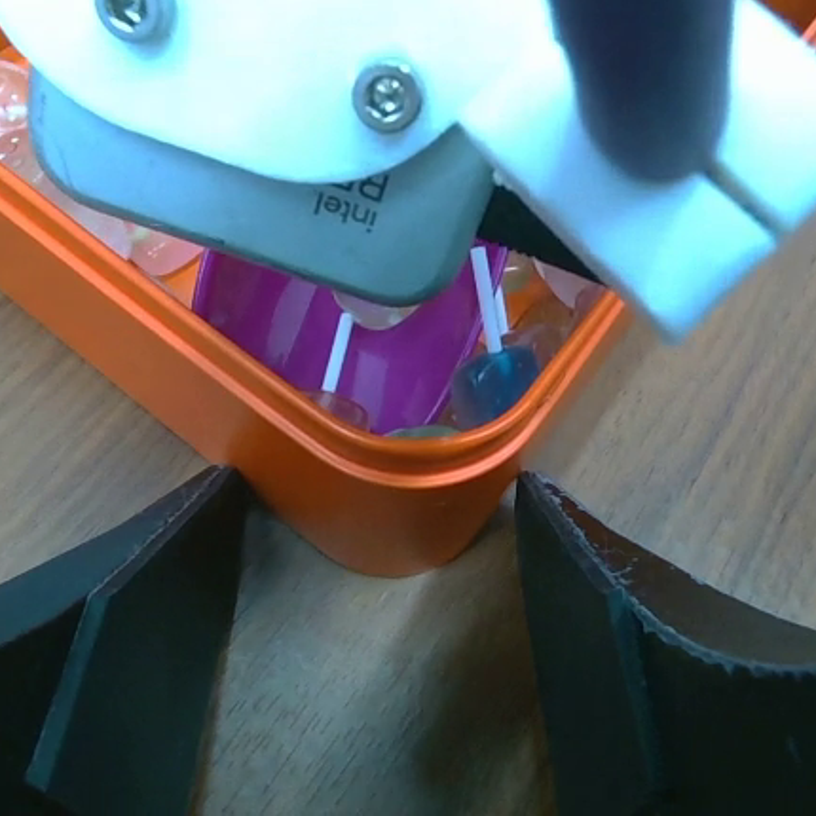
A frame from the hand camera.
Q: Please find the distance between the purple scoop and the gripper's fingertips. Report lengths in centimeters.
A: 4 cm.
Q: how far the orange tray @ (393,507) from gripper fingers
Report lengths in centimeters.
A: 4 cm.
